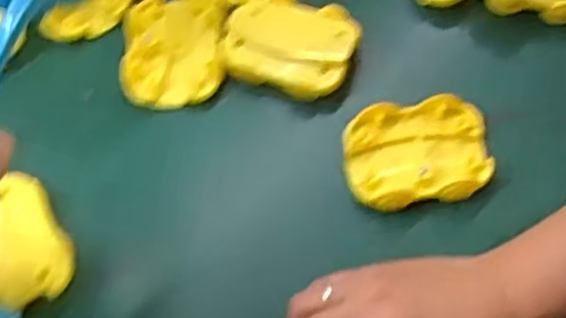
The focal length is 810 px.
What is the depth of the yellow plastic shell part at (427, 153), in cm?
50.0
